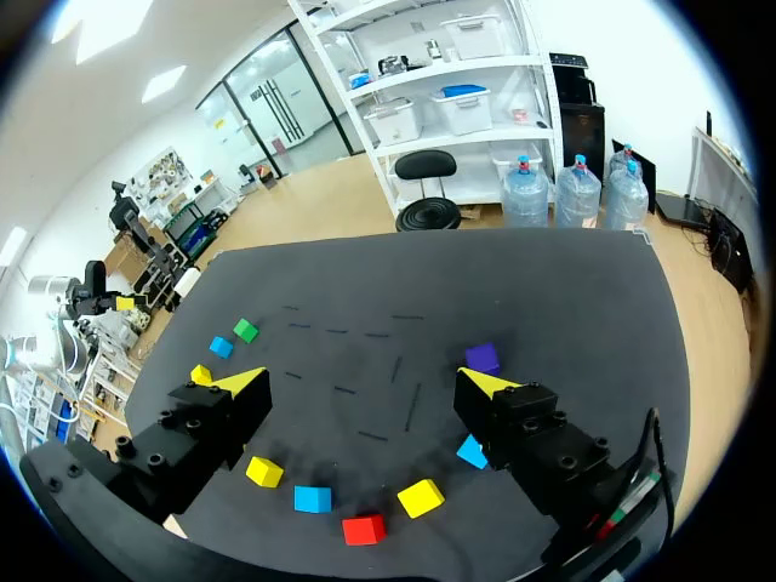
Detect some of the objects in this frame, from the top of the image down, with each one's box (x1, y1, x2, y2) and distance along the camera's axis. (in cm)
1. white plastic storage bin: [432, 90, 492, 136], 102.0 cm
2. white plastic storage bin: [364, 98, 421, 146], 121.9 cm
3. white metal shelf: [375, 113, 554, 156], 124.4 cm
4. black stool: [394, 150, 461, 232], 121.5 cm
5. large plastic water bottle: [555, 154, 601, 228], 91.9 cm
6. large plastic water bottle: [502, 155, 548, 227], 103.7 cm
7. green cube: [234, 319, 259, 343], 41.9 cm
8. blue cube: [210, 336, 234, 359], 41.3 cm
9. purple cube: [466, 343, 500, 376], 23.3 cm
10. yellow cube: [190, 365, 212, 386], 37.8 cm
11. blue cube: [457, 435, 487, 469], 17.7 cm
12. yellow cube: [246, 457, 284, 489], 22.0 cm

